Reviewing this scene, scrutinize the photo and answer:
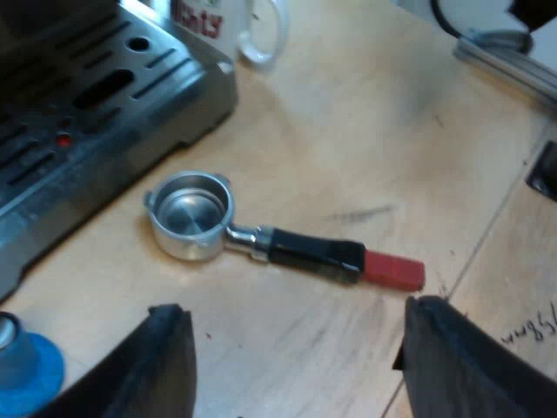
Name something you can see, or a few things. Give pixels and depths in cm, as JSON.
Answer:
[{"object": "wooden bench", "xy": [365, 130], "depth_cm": 50.8}, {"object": "espresso machine", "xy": [97, 113], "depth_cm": 37.9}, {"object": "holder", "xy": [270, 244], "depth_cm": 38.3}, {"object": "white mug", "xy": [218, 26], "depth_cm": 47.8}, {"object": "blue tamper", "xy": [35, 374], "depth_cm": 30.4}]

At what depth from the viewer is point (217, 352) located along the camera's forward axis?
35.2 centimetres

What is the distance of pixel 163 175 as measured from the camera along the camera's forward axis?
1.408 ft

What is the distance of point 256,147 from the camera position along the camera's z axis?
1.533 feet

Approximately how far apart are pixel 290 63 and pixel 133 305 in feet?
1.007

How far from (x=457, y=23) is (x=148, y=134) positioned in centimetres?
41.9

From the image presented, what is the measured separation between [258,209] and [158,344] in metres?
0.334

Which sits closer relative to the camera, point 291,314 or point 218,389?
point 218,389

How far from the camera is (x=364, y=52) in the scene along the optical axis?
0.579 metres

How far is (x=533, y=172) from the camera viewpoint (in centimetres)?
50.9

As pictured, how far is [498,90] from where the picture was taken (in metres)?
0.583

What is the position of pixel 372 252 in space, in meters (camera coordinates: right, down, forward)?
(0.065, 0.022, 0.393)

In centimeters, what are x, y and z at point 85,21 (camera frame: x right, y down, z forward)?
(-16.3, -16.4, 43.4)

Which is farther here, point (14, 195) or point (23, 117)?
point (23, 117)

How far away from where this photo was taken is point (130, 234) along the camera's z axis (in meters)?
0.391

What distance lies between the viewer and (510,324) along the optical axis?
40.9 cm

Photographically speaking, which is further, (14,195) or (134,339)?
(14,195)

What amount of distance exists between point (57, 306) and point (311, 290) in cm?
17.5
